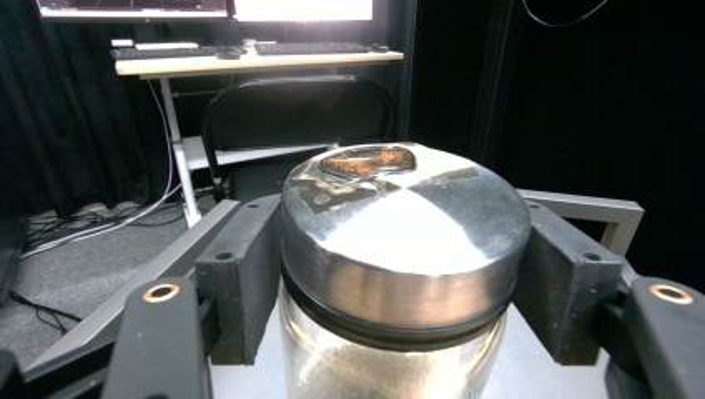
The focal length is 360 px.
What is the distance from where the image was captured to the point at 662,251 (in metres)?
0.984

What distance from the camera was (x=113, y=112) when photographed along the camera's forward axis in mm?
1627

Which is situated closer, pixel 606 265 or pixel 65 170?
pixel 606 265

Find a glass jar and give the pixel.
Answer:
[391,358]

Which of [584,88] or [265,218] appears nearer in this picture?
[265,218]

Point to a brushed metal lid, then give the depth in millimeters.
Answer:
[406, 225], 76 millimeters

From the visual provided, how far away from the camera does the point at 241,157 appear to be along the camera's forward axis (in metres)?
1.430

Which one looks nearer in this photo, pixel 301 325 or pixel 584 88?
pixel 301 325

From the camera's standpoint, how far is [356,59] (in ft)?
4.559

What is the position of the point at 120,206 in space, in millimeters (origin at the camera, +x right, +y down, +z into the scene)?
(-1151, 34, 1777)

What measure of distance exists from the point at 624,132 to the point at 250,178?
119.0 cm

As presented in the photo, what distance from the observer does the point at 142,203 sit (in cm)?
182.6

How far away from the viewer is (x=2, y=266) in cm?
128.0

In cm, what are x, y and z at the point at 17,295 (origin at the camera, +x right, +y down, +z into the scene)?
(-119.7, 34.0, 128.1)

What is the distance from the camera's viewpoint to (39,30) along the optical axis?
4.684 ft

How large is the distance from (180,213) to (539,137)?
5.226 ft

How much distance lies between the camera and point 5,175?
148.6 cm

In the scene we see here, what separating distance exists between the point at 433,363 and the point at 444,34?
1.533 meters

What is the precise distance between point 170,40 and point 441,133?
1.200 metres
